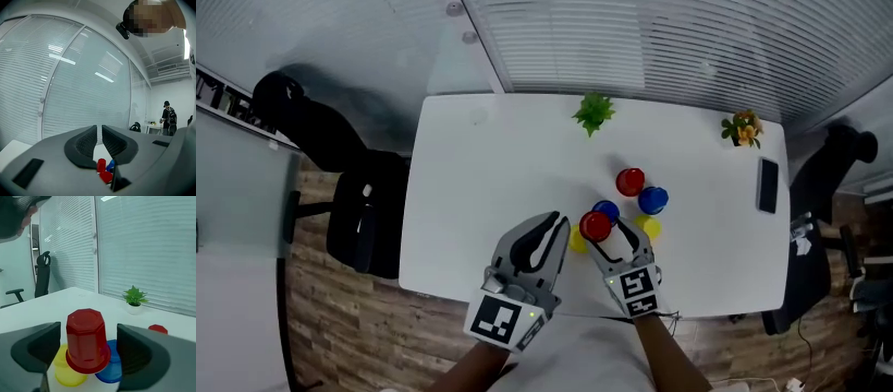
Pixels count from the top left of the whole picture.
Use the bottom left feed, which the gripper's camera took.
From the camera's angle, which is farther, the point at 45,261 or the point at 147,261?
the point at 45,261

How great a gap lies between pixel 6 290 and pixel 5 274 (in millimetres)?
366

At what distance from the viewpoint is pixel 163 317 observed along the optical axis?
1.069 feet

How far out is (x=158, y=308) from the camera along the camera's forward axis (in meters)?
0.41

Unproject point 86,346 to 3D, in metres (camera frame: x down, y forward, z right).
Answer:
(0.049, 0.078, -0.010)

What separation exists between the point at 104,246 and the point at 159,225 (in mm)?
306

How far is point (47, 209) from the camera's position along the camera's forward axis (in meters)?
0.72

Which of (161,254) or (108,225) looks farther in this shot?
(108,225)

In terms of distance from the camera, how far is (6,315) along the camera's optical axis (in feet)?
1.02

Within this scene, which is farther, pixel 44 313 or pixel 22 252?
pixel 22 252

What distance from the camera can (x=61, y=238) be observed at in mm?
711

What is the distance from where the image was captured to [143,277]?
40.8cm

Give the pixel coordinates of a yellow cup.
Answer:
(66,371)

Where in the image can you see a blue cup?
(111, 365)

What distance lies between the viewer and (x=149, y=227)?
30.5 cm

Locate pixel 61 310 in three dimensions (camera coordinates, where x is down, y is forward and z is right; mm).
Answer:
(82, 397, -168)

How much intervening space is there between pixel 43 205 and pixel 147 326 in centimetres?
167.9

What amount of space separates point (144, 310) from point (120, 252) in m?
0.31

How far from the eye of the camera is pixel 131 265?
1.400ft
